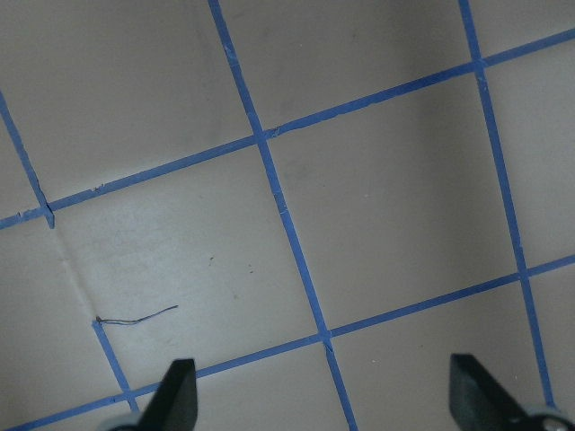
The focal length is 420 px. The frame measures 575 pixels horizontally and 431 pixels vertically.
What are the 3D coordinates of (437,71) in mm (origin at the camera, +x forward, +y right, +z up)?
(433, 153, 150)

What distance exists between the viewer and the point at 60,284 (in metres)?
0.472

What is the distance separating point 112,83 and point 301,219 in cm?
24.3

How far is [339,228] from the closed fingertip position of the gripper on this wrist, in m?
0.311

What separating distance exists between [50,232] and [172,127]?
180mm

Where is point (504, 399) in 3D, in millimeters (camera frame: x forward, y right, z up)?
(113, 59, -50)

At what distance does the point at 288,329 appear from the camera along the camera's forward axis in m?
0.488

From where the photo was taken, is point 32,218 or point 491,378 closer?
point 491,378

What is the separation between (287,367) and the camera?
1.634 feet

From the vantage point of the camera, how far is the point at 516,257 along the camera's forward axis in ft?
1.558

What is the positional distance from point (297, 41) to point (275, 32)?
0.024 meters

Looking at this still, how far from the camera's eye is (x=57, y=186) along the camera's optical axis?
450 millimetres

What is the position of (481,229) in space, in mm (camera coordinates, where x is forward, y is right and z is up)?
(468, 214, -16)

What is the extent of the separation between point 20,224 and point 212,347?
0.832 feet

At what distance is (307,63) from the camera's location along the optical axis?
1.407 ft

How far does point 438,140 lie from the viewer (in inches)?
17.59

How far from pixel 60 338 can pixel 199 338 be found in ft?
0.528

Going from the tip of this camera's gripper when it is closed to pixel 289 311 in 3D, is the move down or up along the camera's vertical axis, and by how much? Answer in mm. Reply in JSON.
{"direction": "down", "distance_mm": 53}

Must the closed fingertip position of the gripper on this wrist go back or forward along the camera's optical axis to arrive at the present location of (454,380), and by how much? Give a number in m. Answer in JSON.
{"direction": "back", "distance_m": 0.019}

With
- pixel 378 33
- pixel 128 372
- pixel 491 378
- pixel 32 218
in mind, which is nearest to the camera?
pixel 491 378

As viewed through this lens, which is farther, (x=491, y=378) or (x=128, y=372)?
(x=128, y=372)

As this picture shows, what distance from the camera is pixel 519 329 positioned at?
19.41 inches

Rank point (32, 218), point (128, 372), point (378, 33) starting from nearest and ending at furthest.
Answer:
1. point (378, 33)
2. point (32, 218)
3. point (128, 372)

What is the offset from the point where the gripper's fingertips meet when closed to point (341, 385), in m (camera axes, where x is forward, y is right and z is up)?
(0.344, 0.051, -0.148)

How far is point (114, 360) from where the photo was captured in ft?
1.614

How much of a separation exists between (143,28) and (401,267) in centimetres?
37.3
